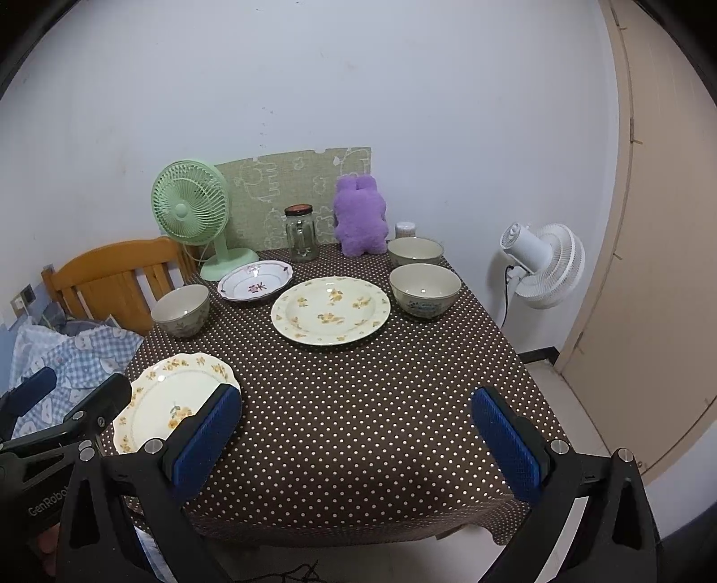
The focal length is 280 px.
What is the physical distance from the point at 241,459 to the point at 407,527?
211 millimetres

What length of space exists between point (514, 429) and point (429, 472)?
230 millimetres

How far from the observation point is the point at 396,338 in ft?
1.45

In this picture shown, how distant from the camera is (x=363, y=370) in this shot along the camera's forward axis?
39.1 centimetres

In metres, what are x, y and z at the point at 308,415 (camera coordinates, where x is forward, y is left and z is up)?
(0.328, 0.059, -0.137)

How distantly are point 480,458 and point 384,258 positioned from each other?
53.6cm

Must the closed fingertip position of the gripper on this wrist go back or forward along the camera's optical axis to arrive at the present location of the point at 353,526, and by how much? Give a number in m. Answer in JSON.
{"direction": "forward", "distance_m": 0.083}

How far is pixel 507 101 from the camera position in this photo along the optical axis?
0.57 metres

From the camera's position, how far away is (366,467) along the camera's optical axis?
268 millimetres

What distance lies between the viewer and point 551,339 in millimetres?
1188

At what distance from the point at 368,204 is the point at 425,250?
190 millimetres

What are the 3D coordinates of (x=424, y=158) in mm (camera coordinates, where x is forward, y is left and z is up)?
(681, -192, 418)

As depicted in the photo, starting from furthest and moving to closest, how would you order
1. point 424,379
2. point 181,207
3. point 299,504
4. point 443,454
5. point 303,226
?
1. point 303,226
2. point 181,207
3. point 424,379
4. point 443,454
5. point 299,504

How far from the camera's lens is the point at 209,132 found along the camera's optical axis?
1.870ft

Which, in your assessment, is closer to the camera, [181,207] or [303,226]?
[181,207]

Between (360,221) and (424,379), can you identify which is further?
(360,221)

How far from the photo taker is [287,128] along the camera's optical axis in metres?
0.60

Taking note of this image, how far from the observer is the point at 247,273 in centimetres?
62.3

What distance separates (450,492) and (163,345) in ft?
1.74

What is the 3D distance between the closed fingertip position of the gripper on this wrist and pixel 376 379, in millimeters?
255

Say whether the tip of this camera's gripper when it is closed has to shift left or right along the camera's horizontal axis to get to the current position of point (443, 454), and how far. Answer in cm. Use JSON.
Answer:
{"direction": "right", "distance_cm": 10.0}

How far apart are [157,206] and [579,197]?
1.37m

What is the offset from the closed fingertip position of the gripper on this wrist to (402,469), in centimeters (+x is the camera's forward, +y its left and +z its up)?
(13.3, -4.9, -14.1)

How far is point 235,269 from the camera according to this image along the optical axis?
0.66m

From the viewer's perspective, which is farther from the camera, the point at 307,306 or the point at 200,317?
the point at 307,306

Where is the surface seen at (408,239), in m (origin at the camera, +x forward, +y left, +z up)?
(0.627, -0.122, 0.159)

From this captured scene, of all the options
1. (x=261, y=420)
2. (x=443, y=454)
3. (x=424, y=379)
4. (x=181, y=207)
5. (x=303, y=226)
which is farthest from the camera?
(x=303, y=226)
